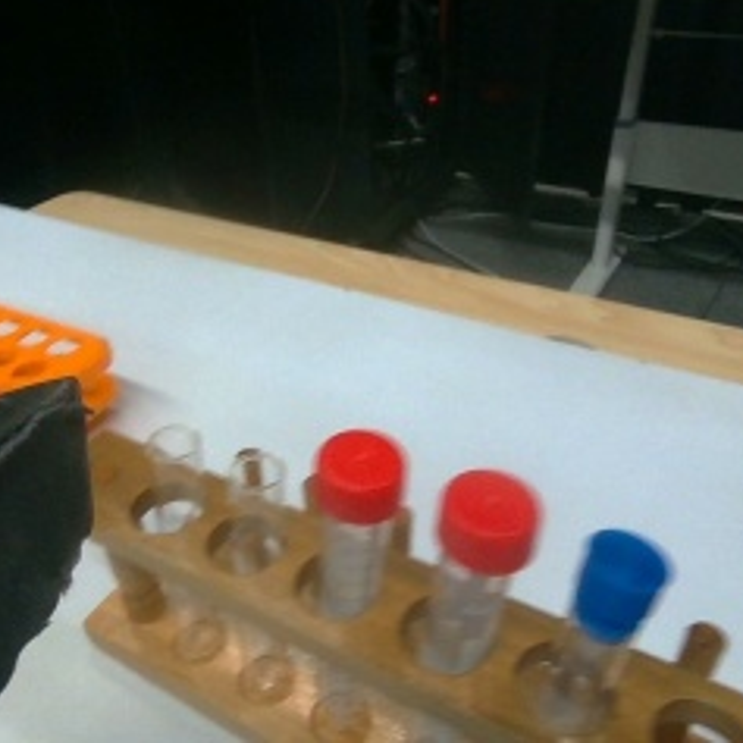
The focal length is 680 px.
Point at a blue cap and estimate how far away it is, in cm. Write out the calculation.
Position in the image: (625, 569)
Edges: (602, 640), (637, 536)
Size in pixels = √((637 − 602)² + (640 − 536)²) = 110 px
Physical size ≈ 2.2 cm
Distance from the camera = focal length × physical size ÷ size in pixels = 680 × 2.2 ÷ 110 = 13.6 cm
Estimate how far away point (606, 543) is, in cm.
13.6
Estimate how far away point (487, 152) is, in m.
1.92
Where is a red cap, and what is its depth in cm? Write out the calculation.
Position in the image: (490, 509)
Edges: (489, 471), (489, 575)
Size in pixels = 575 − 471 = 104 px
Physical size ≈ 2.1 cm
Distance from the camera = focal length × physical size ÷ size in pixels = 680 × 2.1 ÷ 104 = 13.7 cm
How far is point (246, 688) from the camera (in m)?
0.23
